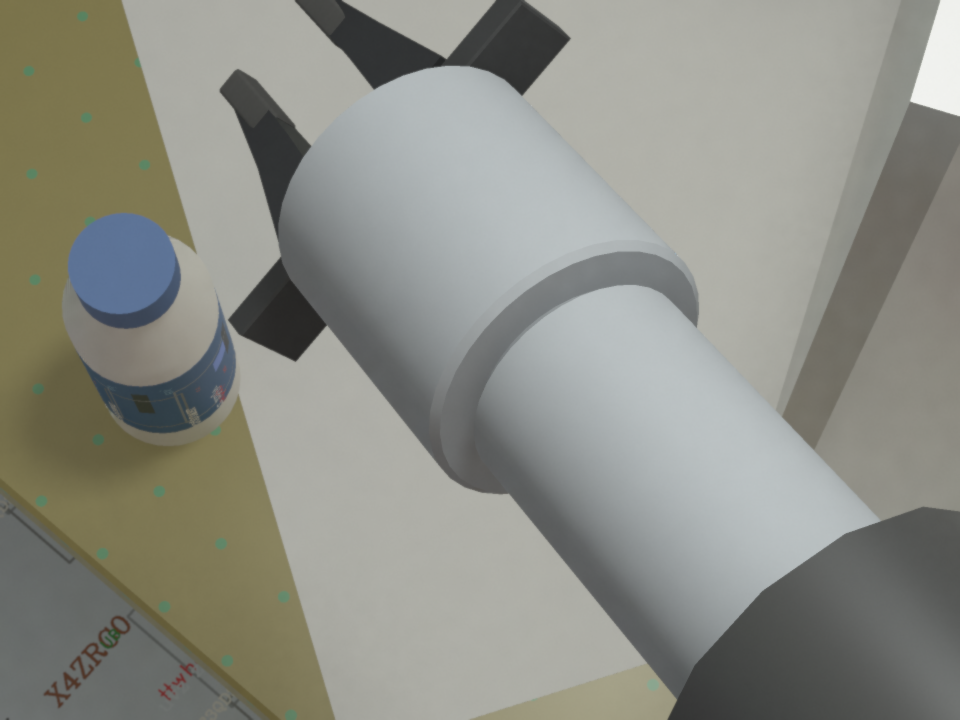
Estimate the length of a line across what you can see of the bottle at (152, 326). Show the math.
Real size ≈ 4.3 cm
Opposite edges: (82, 362), (216, 295)
Size in the image = sqrt((216 - 82)^2 + (362 - 295)^2) = 150 px
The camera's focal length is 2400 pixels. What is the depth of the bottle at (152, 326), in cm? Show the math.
Depth = focal length * real size / size in the image = 2400 * 4.3 / 150 = 68.8 cm
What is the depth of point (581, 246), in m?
0.419
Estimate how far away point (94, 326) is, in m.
0.683
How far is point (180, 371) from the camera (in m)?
0.703
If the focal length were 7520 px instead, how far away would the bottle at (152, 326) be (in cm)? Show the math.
Depth = focal length * real size / size in the image = 7520 * 4.3 / 150 = 215.6 cm
